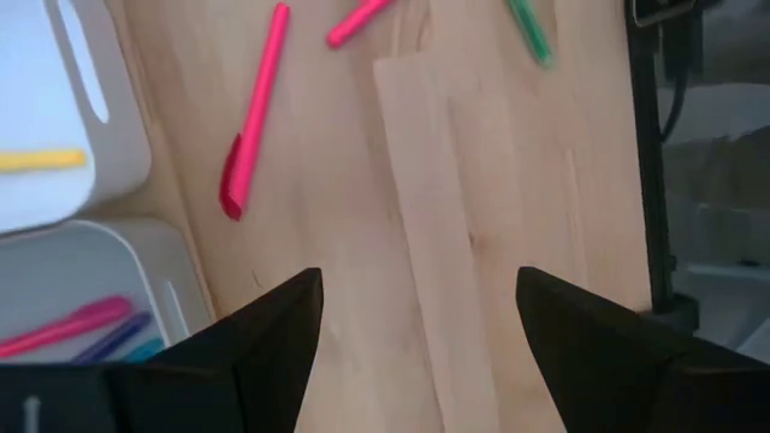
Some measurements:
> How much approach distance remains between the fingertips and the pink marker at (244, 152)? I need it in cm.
The pink marker at (244, 152): 14.6 cm.
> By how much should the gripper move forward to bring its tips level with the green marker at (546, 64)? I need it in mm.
Around 206 mm forward.
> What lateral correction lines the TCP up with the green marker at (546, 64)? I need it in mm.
Looks like 104 mm to the right.
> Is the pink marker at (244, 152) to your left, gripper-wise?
yes
